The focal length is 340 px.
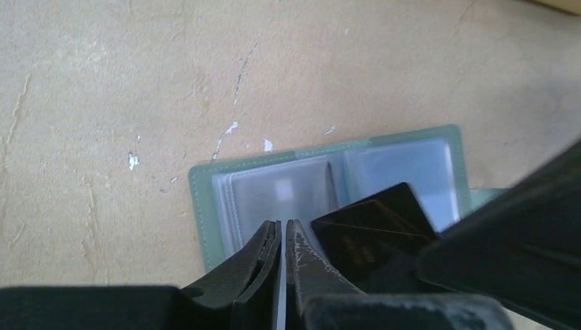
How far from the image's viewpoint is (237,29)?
0.189m

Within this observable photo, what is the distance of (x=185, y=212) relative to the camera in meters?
0.183

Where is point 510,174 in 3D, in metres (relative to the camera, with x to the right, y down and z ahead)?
(0.142, 0.006, 0.213)

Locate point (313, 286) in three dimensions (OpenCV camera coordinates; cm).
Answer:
(0.5, 2.7, 7.6)

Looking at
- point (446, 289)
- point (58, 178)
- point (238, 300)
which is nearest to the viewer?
point (238, 300)

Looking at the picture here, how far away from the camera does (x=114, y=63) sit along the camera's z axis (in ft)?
0.588

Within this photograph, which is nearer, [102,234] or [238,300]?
[238,300]

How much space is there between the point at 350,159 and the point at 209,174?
3.12 inches

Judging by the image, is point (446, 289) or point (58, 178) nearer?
point (446, 289)

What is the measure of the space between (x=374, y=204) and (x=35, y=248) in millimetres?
168

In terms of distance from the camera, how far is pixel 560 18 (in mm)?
221

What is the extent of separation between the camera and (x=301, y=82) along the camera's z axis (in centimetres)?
19.4

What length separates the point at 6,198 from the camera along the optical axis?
170mm

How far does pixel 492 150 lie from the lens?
21.1cm

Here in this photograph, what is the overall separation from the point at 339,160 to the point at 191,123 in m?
0.084

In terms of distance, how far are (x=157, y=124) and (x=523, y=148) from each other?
224 mm

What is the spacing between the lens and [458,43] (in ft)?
0.687

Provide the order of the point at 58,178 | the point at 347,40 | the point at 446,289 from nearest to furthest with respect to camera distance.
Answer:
the point at 446,289, the point at 58,178, the point at 347,40

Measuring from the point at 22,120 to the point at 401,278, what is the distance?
0.195 meters

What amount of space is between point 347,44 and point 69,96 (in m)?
0.152

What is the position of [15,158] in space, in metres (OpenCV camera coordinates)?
(-0.136, -0.003, 0.171)

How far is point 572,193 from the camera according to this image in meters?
0.096

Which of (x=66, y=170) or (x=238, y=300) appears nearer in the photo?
(x=238, y=300)
